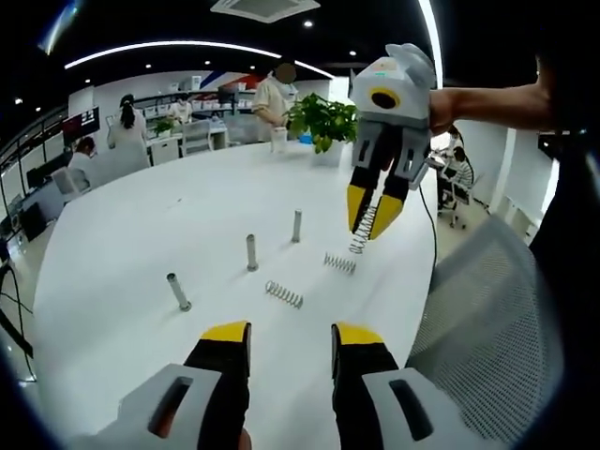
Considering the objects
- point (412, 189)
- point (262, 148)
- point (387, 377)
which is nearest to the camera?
point (387, 377)

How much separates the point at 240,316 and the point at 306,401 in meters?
0.128

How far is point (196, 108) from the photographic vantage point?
159.15 inches

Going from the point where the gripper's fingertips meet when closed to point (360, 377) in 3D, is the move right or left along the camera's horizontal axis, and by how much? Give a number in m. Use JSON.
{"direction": "right", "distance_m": 0.020}

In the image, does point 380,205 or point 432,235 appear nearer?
point 380,205

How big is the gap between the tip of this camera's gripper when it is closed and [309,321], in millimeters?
120

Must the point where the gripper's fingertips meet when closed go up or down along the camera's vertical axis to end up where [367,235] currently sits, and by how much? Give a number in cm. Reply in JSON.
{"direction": "up", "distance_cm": 5.7}

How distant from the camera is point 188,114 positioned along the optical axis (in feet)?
10.314

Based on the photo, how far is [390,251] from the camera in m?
0.355

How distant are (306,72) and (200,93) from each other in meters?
3.325

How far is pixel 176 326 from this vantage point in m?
0.192

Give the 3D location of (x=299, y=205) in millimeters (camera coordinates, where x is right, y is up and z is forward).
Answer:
(10, 70, 484)

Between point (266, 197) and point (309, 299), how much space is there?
334mm

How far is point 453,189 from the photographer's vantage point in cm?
217.0

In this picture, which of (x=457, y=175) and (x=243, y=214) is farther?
(x=457, y=175)

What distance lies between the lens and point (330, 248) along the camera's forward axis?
1.148 feet

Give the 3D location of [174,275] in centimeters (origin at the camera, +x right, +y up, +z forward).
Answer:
(-13.4, -4.6, 18.8)

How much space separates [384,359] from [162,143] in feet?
10.068

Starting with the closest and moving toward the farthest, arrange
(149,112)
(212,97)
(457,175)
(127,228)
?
1. (127,228)
2. (457,175)
3. (149,112)
4. (212,97)

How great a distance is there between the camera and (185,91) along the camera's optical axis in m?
3.561

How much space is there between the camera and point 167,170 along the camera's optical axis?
738 millimetres

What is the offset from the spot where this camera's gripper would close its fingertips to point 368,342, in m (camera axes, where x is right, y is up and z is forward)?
(0.032, 0.006, -0.035)

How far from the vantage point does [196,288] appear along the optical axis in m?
0.247

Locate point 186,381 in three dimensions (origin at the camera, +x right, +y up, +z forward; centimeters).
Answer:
(-4.0, -5.4, 5.0)

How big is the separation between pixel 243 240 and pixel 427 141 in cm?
32.0

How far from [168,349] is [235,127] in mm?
2855

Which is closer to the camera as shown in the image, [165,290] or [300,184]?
[165,290]
